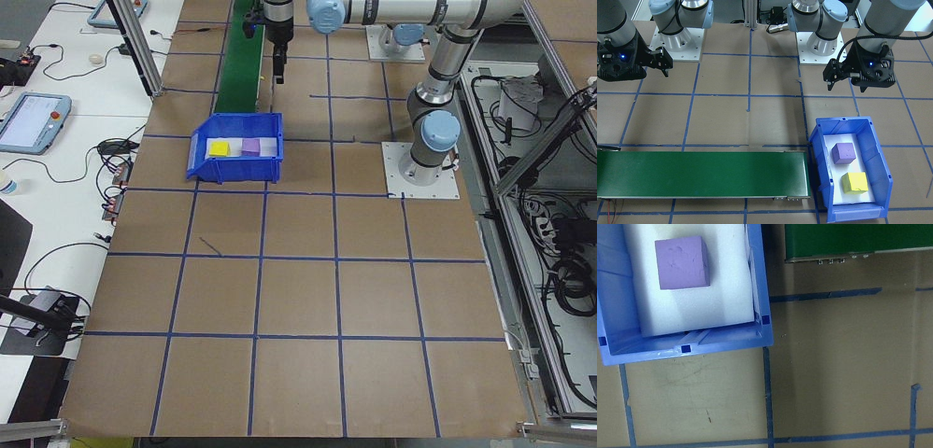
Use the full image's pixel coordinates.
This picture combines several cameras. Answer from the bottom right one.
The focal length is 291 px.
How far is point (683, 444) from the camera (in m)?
0.522
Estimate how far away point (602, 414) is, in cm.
51.6
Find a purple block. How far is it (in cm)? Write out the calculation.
Location: (682, 262)
Endpoints: (679, 238), (685, 288)
Apparent span = √((685 − 679)² + (288 − 238)²) = 50 px
Actual span ≈ 6.2 cm
Depth = focal length × actual span ÷ apparent span = 291 × 6.2 ÷ 50 = 36.1 cm
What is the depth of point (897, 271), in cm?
44.9
